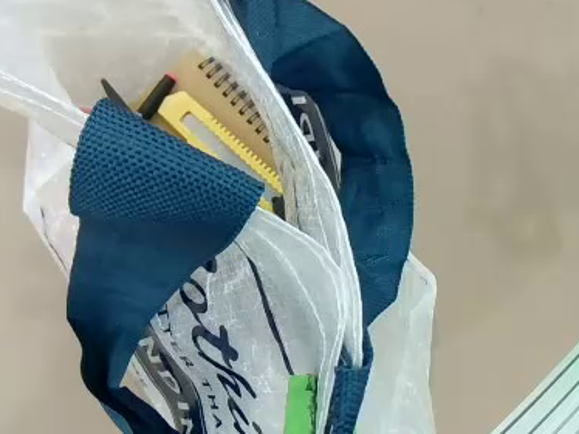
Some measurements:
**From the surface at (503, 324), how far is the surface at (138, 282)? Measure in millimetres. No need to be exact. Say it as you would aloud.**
Three hundred seventy-five millimetres

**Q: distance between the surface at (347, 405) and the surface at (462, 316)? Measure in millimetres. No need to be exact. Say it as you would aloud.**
Three hundred thirty-one millimetres

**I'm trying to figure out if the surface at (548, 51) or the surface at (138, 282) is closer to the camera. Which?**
The surface at (138, 282)

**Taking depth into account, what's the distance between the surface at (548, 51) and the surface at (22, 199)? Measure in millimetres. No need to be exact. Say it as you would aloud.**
Four hundred forty millimetres

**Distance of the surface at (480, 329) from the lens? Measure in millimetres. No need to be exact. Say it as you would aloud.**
Four hundred twenty millimetres

